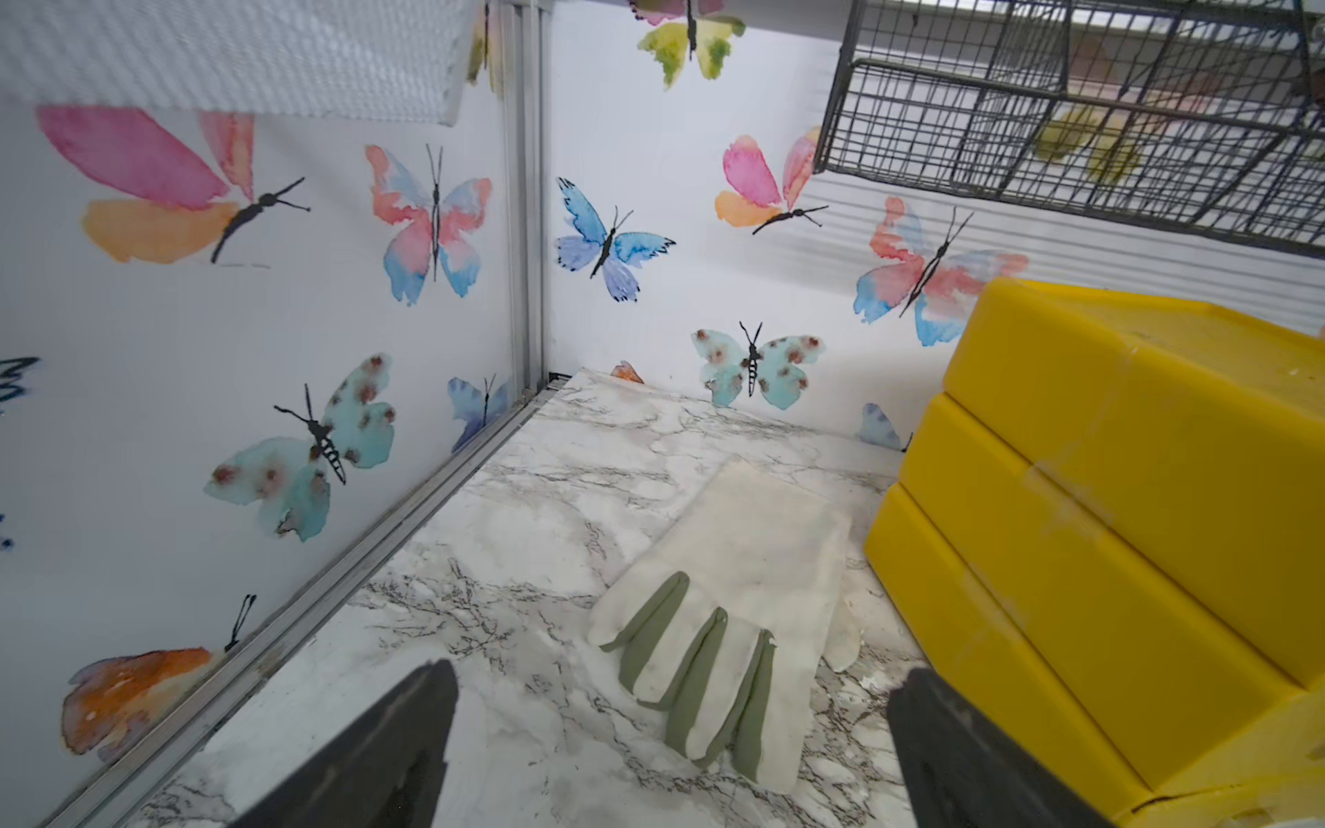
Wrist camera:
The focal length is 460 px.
From where the picture was taken, the glove seen at (715, 616) is about 31.5 cm away.
The real-world distance between the glove seen at (715, 616) and the yellow drawer seen at (977, 651) is approximately 15.6 cm.
The span of the glove seen at (715, 616) from edge to edge is 14.3 cm.
